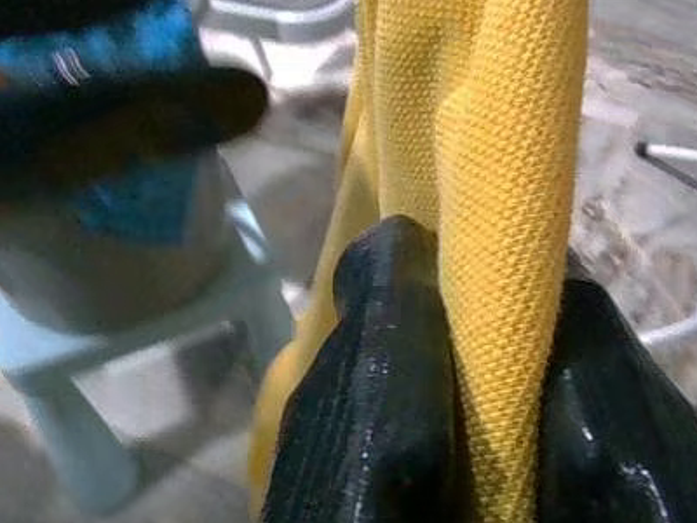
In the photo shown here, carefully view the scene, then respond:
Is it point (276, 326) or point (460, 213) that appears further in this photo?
point (276, 326)

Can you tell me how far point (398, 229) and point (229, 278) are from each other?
70.7 cm

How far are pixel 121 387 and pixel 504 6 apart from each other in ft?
3.39

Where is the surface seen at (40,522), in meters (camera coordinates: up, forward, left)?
(-0.320, 0.924, 0.377)

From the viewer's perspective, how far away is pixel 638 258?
1.10 meters

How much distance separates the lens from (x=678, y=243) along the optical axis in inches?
43.80

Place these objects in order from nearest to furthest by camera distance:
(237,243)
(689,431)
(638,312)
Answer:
(689,431)
(237,243)
(638,312)

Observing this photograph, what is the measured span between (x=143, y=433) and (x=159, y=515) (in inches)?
4.49

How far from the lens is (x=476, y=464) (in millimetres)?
63

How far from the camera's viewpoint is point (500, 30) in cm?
6.7

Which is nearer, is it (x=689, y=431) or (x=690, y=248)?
(x=689, y=431)

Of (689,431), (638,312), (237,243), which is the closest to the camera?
(689,431)

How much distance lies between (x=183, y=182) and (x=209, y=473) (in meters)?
0.49

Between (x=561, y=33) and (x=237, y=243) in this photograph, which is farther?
(x=237, y=243)

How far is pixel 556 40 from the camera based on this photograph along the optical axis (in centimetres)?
6.5

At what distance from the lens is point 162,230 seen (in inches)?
23.16

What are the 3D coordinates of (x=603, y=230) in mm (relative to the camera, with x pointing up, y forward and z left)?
(51, 1141, -424)

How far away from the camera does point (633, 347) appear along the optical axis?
0.06 m

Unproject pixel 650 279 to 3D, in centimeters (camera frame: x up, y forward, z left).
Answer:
(-2.9, 106.9, -47.2)

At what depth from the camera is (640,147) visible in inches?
49.79

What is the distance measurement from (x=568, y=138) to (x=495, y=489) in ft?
0.11

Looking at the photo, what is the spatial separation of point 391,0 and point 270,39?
0.87m

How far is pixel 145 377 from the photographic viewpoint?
3.388 ft
